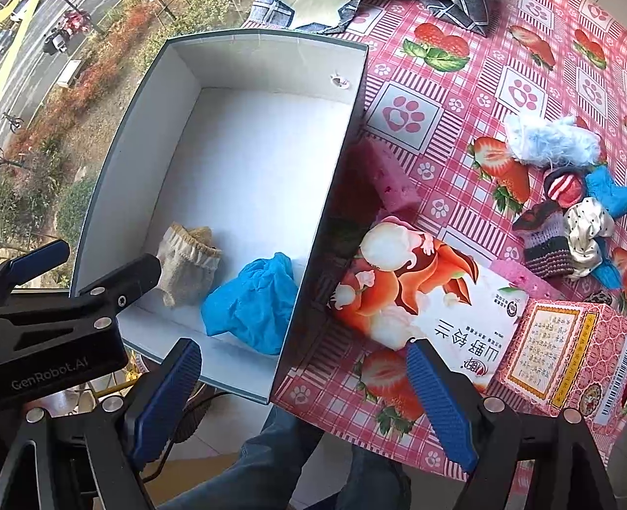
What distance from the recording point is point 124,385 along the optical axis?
23.71 inches

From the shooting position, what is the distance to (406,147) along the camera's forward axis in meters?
0.287

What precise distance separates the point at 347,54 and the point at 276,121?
0.113 metres

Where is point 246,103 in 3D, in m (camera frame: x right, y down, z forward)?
(-0.074, -0.172, 0.306)

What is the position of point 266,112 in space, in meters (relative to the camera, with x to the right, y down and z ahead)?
(-0.051, -0.156, 0.303)

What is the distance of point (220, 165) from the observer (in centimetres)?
30.3

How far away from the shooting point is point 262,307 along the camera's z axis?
0.225 metres

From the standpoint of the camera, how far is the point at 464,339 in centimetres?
20.3

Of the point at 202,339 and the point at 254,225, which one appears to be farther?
the point at 254,225

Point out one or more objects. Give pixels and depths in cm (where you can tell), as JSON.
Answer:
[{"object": "dotted white cloth", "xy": [587, 229]}, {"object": "pink strawberry tablecloth", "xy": [472, 87], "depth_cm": 28.2}, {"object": "pink carton", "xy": [584, 356]}, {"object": "blue sock", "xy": [613, 193]}, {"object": "tissue pack", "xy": [422, 298], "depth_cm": 20.9}, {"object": "red striped ball", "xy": [562, 184]}]

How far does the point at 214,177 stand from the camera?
0.303 meters

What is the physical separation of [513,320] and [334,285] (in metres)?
0.167

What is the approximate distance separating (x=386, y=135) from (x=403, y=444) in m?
0.308

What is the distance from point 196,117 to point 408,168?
0.812 feet

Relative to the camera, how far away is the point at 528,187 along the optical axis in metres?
0.267

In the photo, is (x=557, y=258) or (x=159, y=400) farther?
(x=557, y=258)

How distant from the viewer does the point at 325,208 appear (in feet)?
0.652

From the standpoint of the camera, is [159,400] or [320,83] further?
[320,83]
